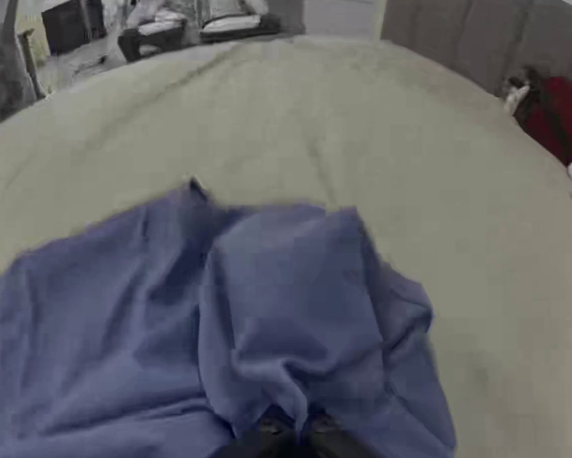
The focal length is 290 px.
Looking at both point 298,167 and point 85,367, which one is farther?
point 298,167

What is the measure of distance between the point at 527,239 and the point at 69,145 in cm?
53.6

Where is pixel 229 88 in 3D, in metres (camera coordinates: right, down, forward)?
(-0.083, -0.211, 0.393)

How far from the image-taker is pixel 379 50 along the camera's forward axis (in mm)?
676

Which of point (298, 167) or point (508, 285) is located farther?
point (298, 167)

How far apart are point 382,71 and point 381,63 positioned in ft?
0.241

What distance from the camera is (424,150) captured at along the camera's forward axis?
0.301m

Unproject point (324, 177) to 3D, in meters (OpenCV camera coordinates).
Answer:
(0.033, -0.045, 0.246)

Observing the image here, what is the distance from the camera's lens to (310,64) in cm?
50.0

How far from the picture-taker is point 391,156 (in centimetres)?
28.2

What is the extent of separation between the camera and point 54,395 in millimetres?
101

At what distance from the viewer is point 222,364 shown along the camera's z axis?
10.6cm

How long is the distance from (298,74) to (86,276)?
0.436m

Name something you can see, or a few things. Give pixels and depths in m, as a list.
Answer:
- blue short-sleeved shirt (136, 349): 0.120 m

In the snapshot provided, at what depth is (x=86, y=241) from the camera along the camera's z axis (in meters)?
0.165

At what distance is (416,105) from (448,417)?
43.1 centimetres

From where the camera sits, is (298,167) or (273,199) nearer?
(273,199)

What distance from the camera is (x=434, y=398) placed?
0.369 ft
